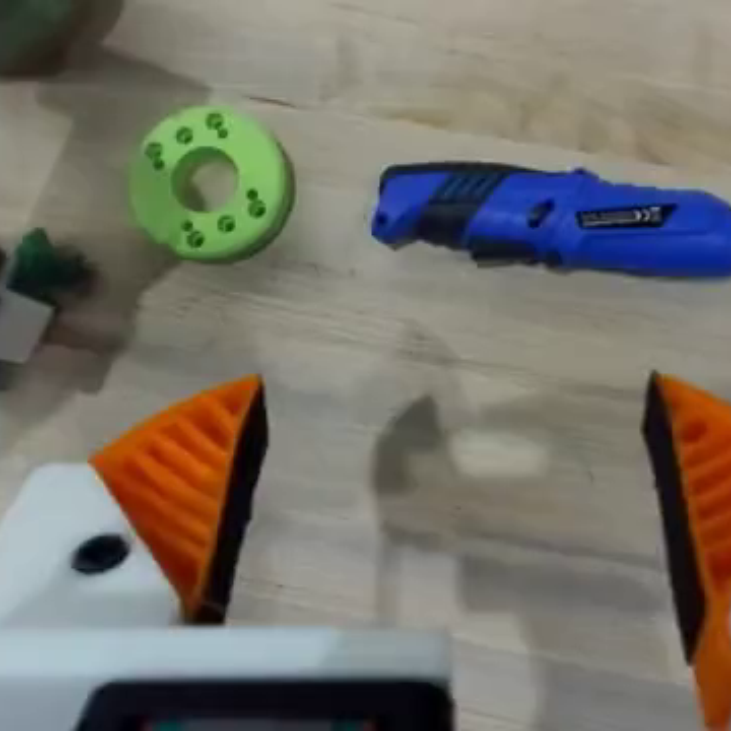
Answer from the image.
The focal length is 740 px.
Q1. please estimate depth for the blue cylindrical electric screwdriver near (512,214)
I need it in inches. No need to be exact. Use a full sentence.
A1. As far as I can tell, the blue cylindrical electric screwdriver near (512,214) is 15 in from the camera.

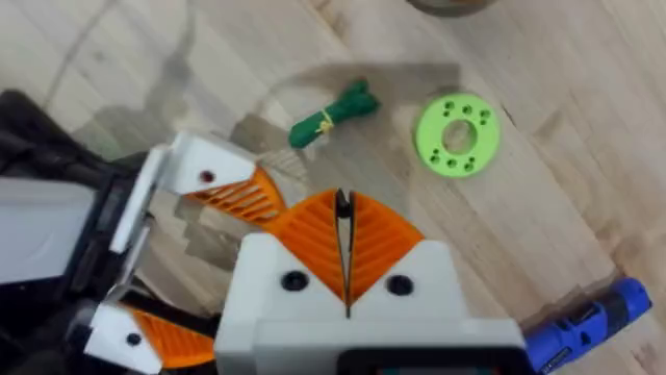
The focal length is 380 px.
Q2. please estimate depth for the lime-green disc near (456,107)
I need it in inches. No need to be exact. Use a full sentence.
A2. As far as I can tell, the lime-green disc near (456,107) is 15 in from the camera.

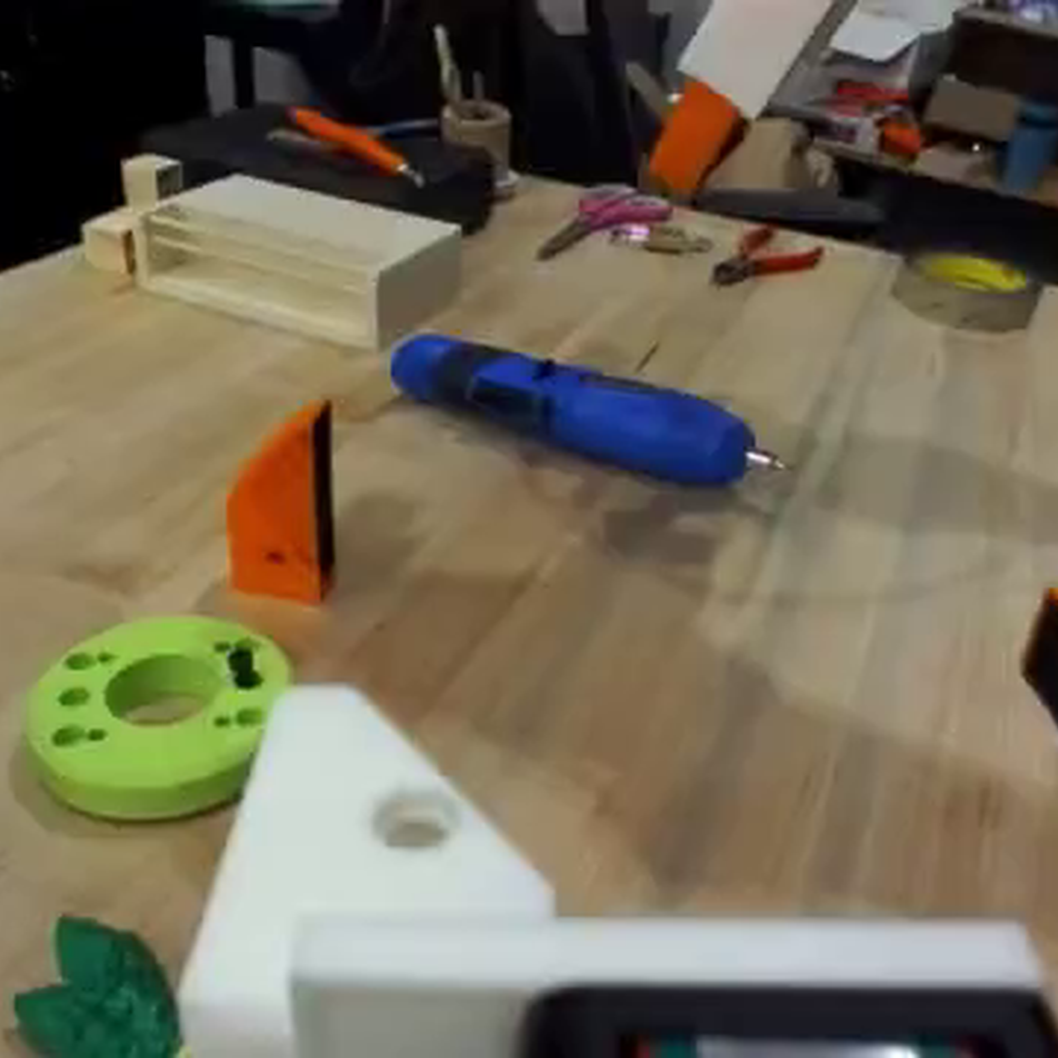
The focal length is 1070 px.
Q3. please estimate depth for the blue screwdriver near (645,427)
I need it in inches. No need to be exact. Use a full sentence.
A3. As far as I can tell, the blue screwdriver near (645,427) is 21 in from the camera.

